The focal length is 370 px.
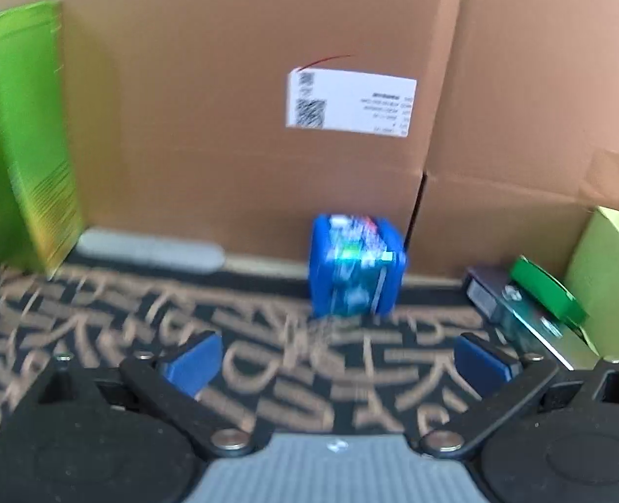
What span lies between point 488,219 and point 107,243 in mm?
319

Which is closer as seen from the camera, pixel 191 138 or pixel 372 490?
pixel 372 490

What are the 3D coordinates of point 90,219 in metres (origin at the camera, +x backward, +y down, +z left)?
(-0.291, -0.028, 0.202)

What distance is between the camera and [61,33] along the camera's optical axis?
0.188 m

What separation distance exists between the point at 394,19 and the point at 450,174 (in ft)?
0.380

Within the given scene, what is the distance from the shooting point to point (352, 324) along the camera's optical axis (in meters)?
0.248

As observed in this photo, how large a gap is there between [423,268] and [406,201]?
0.222 ft

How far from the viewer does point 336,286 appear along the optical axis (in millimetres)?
237

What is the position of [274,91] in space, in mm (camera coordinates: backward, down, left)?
(-217, -102, 23)

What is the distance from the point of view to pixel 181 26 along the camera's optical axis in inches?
7.54

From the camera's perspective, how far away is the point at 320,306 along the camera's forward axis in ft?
0.812

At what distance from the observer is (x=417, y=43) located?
0.621 ft

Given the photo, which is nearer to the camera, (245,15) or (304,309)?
(245,15)

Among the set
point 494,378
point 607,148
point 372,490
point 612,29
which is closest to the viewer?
point 372,490

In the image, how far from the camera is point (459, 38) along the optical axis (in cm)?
18.3

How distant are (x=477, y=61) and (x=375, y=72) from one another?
6.7 cm

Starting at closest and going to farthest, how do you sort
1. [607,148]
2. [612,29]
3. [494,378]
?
[494,378] → [612,29] → [607,148]

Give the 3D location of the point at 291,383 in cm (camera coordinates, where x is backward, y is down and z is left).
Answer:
(-20.6, 7.8, 1.2)

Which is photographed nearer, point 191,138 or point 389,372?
point 389,372

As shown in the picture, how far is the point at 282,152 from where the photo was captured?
24.3 cm

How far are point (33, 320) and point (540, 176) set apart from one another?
397 mm

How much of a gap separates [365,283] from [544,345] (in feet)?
0.449

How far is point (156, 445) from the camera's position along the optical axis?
0.057 metres
